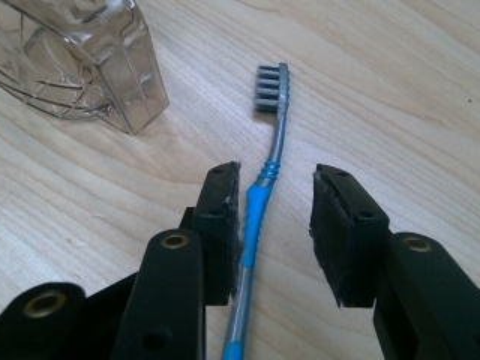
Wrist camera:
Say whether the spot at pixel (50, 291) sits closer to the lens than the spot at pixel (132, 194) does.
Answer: Yes.
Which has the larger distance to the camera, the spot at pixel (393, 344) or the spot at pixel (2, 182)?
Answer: The spot at pixel (2, 182).
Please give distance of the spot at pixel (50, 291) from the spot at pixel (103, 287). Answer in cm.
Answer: 9.7 centimeters.
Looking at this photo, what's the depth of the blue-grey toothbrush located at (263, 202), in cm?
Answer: 15.0 centimeters.
